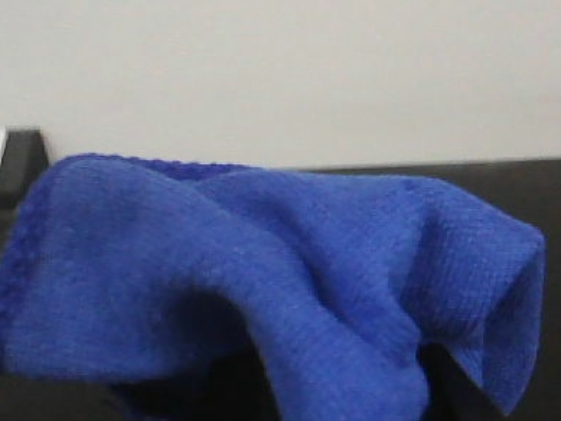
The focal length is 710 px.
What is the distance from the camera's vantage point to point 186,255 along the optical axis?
0.103 m

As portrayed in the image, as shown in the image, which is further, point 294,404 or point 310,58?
point 310,58

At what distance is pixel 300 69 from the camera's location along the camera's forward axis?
81.0 centimetres

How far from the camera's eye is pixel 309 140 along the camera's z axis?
85.2 cm

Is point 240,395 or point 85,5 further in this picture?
point 85,5

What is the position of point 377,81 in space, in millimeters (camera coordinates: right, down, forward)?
(111, -148, 813)

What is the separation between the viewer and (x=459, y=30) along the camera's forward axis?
78.1 centimetres

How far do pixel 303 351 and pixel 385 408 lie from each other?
0.013 m

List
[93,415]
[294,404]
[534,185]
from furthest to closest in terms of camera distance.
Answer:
[534,185]
[93,415]
[294,404]

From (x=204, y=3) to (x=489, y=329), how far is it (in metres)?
0.708

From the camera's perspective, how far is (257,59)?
2.645 ft

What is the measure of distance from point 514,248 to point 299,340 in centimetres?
4.2

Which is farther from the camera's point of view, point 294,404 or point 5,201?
point 5,201

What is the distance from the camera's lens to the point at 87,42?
0.805 meters

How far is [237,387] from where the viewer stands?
10.1cm

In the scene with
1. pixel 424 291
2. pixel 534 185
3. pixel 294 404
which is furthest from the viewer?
pixel 534 185

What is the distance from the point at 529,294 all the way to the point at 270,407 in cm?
5.4

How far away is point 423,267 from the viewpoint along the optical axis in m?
0.111

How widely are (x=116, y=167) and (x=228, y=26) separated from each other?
0.699 m

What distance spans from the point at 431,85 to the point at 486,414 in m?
0.757

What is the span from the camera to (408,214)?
0.114 meters

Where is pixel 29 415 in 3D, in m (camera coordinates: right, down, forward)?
(-0.169, 0.140, 0.503)

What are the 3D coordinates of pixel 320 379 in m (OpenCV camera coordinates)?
(0.005, 0.021, 0.090)
